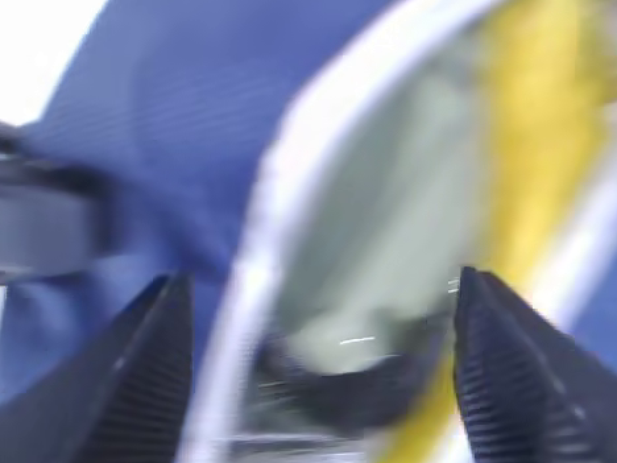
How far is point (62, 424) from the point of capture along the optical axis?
75mm

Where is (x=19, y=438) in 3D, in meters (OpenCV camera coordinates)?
(-0.031, 0.022, 0.073)

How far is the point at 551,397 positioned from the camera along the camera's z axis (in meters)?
0.08

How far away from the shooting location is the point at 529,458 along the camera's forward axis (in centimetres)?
8.6

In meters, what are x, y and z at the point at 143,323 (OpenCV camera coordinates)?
(-0.024, 0.014, 0.098)

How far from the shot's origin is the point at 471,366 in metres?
0.11

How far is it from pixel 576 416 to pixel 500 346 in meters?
0.02

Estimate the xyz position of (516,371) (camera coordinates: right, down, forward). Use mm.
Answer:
(29, 19, 90)

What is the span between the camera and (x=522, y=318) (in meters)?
0.10

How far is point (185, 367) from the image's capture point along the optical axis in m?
0.12

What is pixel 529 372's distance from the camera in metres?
0.09

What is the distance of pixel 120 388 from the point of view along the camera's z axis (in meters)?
0.09

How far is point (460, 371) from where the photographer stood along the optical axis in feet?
0.38
